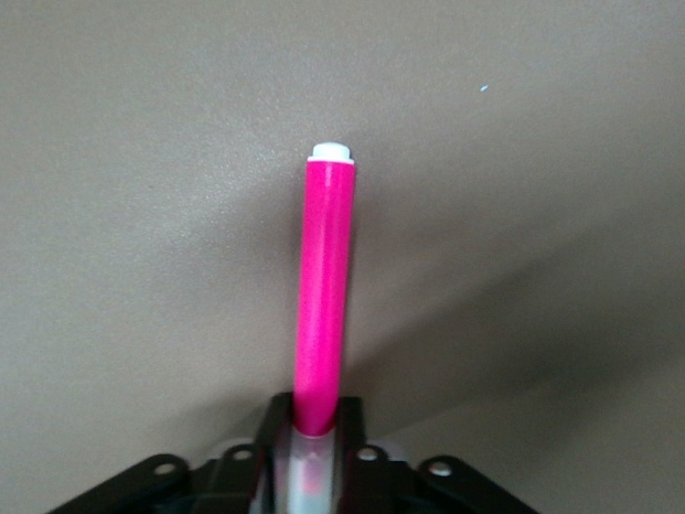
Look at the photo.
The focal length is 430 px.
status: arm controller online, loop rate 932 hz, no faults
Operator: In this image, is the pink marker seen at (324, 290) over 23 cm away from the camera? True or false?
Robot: false
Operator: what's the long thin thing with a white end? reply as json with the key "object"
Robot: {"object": "marker"}
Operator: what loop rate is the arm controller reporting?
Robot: it's reporting a loop rate of 932 hz.
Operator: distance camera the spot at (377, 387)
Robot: The depth is 15.3 cm.
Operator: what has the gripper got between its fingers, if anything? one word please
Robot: marker
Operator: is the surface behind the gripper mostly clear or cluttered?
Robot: it's mostly clear, with just a tiny light speck on it.
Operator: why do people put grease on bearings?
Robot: grease cuts down friction and wear so the bearing turns smoothly and lasts longer.
